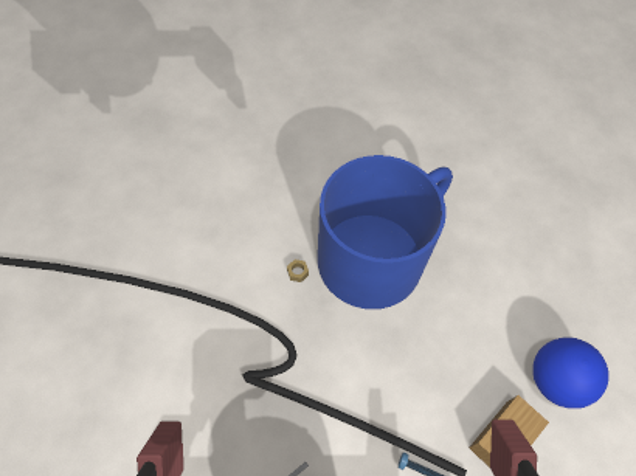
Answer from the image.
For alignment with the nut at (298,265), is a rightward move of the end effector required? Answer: no
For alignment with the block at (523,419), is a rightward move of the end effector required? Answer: yes
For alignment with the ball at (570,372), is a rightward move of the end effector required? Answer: yes
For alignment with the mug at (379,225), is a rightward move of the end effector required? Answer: yes
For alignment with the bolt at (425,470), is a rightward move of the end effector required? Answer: yes
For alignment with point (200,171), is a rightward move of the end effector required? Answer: no
